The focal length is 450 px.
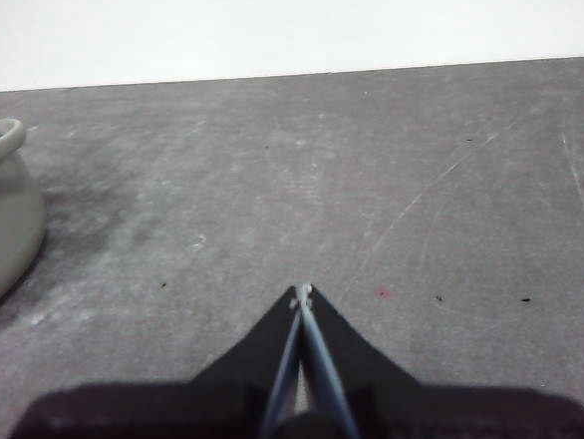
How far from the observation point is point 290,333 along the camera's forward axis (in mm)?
100

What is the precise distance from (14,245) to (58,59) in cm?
62.6

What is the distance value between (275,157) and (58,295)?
0.253 meters

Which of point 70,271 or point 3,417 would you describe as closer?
point 3,417

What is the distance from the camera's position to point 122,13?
2.465ft

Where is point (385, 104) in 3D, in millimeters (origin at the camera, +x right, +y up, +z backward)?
(125, 154, -596)

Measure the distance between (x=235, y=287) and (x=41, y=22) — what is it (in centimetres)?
72.1

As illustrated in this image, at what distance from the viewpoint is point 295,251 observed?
1.147ft

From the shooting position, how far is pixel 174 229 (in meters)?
0.395

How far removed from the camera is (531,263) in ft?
1.010

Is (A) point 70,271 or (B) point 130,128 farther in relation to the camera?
(B) point 130,128

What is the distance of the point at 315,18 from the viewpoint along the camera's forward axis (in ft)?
2.308

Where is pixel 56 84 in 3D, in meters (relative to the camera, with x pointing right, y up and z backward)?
(-0.440, 0.253, -0.850)

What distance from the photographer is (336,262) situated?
0.333m

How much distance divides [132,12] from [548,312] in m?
0.750

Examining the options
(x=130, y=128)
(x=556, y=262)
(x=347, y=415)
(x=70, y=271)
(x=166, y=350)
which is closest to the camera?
(x=347, y=415)

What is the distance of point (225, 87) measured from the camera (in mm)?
738

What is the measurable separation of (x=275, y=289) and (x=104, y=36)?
66.8 cm

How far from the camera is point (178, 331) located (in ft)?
0.967

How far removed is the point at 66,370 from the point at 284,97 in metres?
0.490

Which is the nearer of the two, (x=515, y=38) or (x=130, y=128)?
(x=130, y=128)

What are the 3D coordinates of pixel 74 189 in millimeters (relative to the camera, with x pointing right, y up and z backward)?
(-231, 32, -484)

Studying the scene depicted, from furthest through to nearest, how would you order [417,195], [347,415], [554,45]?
1. [554,45]
2. [417,195]
3. [347,415]
